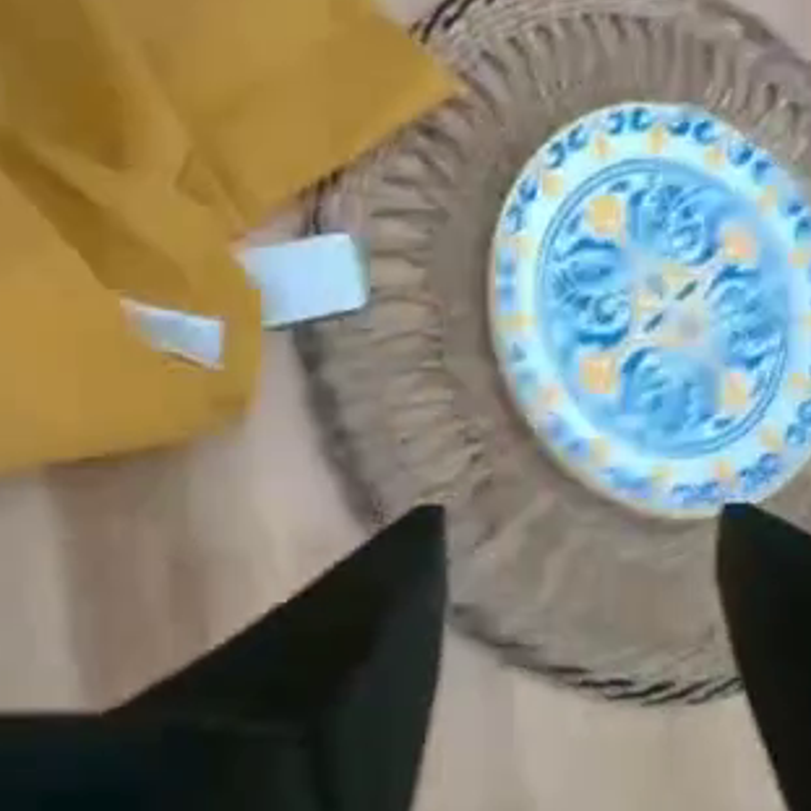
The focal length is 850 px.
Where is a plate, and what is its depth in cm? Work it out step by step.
Pixel: (666, 282)
Edges: (667, 105), (667, 515)
Span in the image = 515 − 105 = 410 px
True span ≈ 21.0 cm
Distance from the camera = focal length × true span / span in the image = 850 × 21.0 / 410 = 43.5 cm
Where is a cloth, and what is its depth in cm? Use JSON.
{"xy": [1, 105], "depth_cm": 33.1}
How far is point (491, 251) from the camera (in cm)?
39.3
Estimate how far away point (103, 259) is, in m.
0.338
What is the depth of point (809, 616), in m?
0.081
